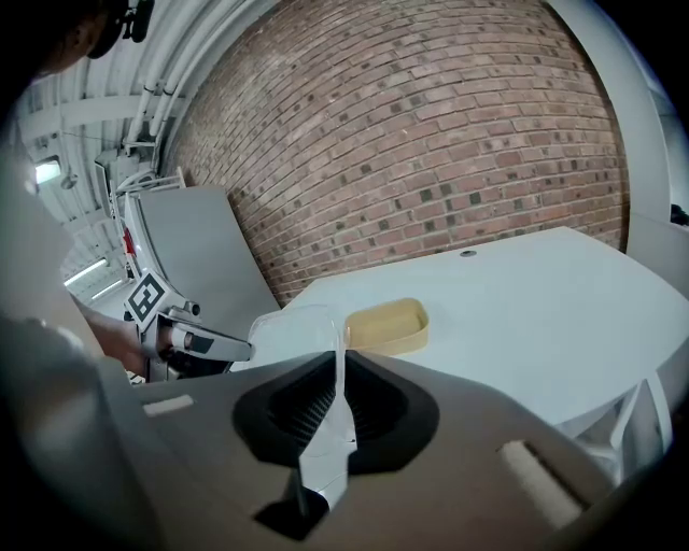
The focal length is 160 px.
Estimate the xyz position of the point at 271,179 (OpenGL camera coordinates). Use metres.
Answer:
(-0.378, 0.492, -0.744)

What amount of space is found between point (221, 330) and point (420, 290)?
884 mm

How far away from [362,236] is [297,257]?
1.297 ft

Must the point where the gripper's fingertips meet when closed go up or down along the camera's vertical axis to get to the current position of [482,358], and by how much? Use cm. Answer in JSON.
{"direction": "down", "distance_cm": 8.1}

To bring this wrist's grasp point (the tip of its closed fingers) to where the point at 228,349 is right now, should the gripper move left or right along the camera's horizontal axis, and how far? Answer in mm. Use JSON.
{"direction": "left", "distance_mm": 132}

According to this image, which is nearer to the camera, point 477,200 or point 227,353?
point 227,353

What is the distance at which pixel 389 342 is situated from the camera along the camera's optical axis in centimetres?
24.8

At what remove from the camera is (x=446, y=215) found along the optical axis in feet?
1.776

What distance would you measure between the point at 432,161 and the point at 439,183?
8.4 cm

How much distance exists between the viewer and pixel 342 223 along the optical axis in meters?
0.712

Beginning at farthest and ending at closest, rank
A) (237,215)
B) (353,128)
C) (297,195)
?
(237,215) > (297,195) > (353,128)

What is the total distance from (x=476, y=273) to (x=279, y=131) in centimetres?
100.3

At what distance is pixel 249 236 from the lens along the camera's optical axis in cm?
97.3

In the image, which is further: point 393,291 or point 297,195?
point 297,195

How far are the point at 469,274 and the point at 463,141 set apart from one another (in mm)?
479

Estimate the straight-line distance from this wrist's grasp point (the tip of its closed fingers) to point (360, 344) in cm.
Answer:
24.1

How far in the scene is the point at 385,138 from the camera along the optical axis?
500mm

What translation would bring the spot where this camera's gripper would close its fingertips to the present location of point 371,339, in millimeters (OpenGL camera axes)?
(66, -88, -222)

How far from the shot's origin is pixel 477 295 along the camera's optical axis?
1.021 feet

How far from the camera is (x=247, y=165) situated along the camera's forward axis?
75.9 centimetres

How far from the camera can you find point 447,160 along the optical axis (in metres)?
0.459

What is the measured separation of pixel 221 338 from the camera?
0.513ft

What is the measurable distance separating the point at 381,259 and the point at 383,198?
10.33 inches

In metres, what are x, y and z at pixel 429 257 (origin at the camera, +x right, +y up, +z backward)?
(0.332, 0.060, -0.594)

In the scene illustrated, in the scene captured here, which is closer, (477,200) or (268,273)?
(477,200)

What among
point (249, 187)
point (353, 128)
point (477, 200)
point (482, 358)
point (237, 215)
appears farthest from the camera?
point (237, 215)

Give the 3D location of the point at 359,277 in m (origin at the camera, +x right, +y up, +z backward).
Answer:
(0.064, -0.018, -0.695)
